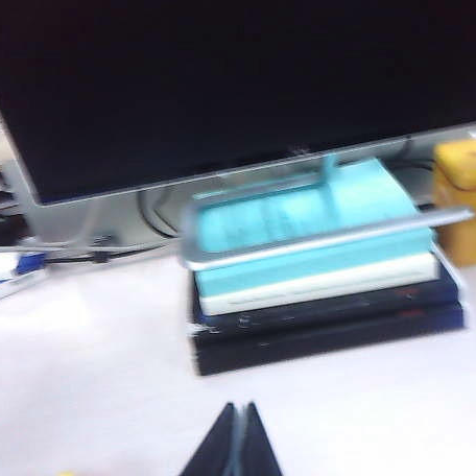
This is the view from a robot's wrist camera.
(1) How far is the monitor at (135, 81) from the end of the gripper fingers? A rough figure will do. Answer in a sentence.
Solution: The monitor is 39 centimeters away.
